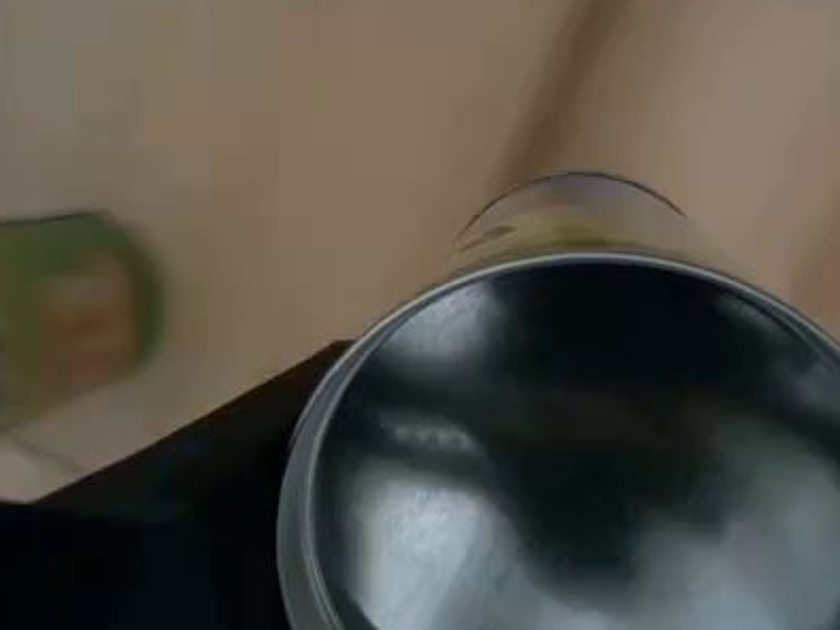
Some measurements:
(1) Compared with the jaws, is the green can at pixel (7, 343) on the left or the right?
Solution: left
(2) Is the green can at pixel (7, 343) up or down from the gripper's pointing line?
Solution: down
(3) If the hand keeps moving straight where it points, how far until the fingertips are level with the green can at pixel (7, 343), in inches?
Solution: ~2.2 inches
